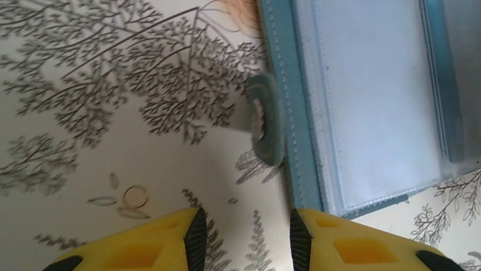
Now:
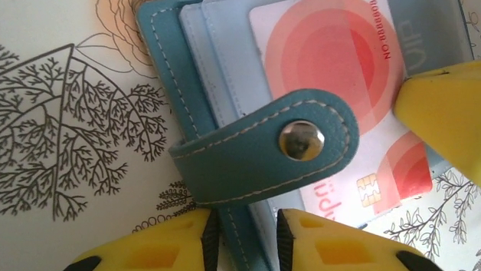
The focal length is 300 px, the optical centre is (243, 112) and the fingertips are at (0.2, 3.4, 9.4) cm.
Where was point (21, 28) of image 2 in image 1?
out of view
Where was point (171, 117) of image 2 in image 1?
[267, 69]
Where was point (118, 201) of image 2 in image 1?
[228, 133]
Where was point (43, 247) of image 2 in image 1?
[177, 162]
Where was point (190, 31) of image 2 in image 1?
out of view
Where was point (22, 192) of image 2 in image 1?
[163, 118]
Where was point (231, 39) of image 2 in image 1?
[329, 6]
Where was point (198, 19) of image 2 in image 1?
out of view
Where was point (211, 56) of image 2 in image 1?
[311, 16]
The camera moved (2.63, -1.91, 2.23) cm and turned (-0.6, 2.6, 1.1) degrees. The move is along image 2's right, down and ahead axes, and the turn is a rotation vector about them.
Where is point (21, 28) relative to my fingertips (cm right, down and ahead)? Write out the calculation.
Match in image 1: out of view, so can't triangulate
Depth by eye ≈ 7.8 cm
Right of the camera = (x − centre x) × depth ÷ focal length = (21 − 243) × 7.8 ÷ 300 = -5.8 cm
Down from the camera = (y − centre y) × depth ÷ focal length = (28 − 112) × 7.8 ÷ 300 = -2.2 cm
Offset = (right, down, depth) − fingertips = (-5.8, -2.2, 7.8) − (0.2, 3.4, 9.4) = (-6.0, -5.6, -1.6) cm
Between the fingers? no
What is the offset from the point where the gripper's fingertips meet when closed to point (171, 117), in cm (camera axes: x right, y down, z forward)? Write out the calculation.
Match in image 1: (267, 69)
Lens distortion: small
Corrected for the turn = (267, 69) rotated by (0.6, -2.6, -1.1) degrees = (253, 66)
Shift in x = 253 − 171 = 82 px
Pixels from centre = 253 − 243 = 10 px
Depth = (focal length × move right − pixels from centre × move ahead) ÷ shift = (300 × 2.63 − 10 × 2.23) ÷ 82 = (789 − 22.3) ÷ 82 = 766.7 ÷ 82 = 9.4 cm
Right of the camera = (x − centre x) × depth ÷ focal length = (171 − 243) × 9.4 ÷ 300 = -2.3 cm
Down from the camera = (y − centre y) × depth ÷ focal length = (117 − 112) × 9.4 ÷ 300 = 0.2 cm
Offset = (right, down, depth) − fingertips = (-2.3, 0.2, 9.4) − (0.2, 3.4, 9.4) = (-2.5, -3.2, 0.0) cm
Between the fingers? no
